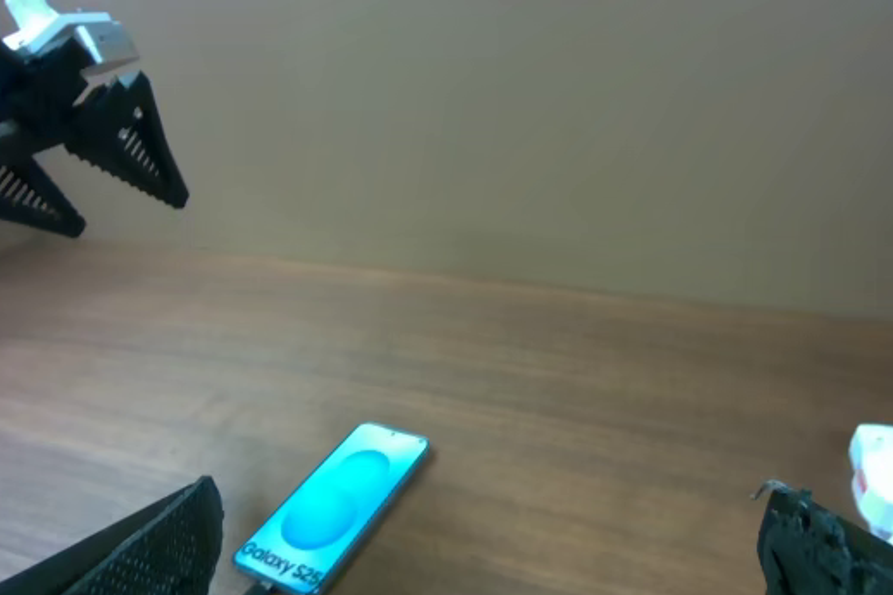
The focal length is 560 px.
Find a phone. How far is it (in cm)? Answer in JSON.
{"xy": [297, 551], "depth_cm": 35.7}
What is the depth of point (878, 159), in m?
0.516
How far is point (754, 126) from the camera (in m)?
0.535
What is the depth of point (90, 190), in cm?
85.9
